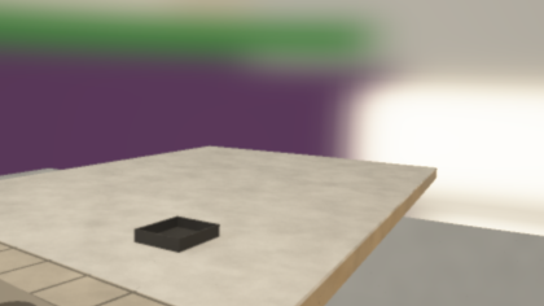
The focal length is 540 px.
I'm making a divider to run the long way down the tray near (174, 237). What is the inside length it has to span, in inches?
3
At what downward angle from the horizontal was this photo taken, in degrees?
7
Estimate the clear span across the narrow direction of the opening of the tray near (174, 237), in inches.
2
